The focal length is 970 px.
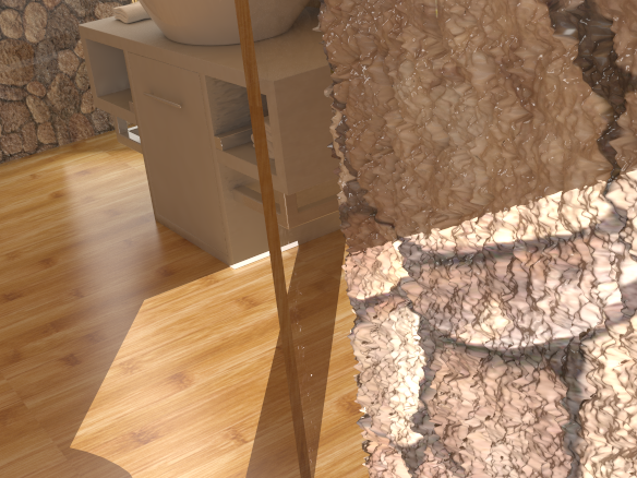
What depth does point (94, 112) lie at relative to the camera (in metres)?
3.74

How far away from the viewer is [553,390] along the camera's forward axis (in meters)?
0.46

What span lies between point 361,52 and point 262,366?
1.66 meters

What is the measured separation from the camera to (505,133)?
0.43 meters

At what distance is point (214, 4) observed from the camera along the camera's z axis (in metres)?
2.33

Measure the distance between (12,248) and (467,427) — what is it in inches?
99.4

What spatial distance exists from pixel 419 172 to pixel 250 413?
1.52 meters

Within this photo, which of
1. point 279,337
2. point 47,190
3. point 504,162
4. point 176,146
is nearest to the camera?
point 504,162

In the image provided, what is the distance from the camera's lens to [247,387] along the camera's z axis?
2.03 metres

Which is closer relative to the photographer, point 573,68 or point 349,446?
point 573,68

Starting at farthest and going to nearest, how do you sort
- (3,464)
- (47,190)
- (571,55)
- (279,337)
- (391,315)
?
(47,190) > (279,337) > (3,464) > (391,315) > (571,55)

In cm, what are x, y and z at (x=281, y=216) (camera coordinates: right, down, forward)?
(-2, -1, 63)

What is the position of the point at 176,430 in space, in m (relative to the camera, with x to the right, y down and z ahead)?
(-0.28, 0.38, 1.92)

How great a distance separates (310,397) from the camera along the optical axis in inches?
26.7

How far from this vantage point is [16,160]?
3.61m

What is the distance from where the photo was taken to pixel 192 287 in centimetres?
249

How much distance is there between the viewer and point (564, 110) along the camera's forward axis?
0.40 metres

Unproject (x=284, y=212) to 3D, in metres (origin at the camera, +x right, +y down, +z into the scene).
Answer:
(-0.02, -0.02, 0.62)

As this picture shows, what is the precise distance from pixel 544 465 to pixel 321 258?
19cm

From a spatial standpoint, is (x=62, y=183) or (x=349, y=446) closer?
(x=349, y=446)

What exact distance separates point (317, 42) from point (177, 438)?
4.86ft

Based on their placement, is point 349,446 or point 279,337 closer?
point 349,446

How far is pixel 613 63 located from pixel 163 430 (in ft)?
5.47
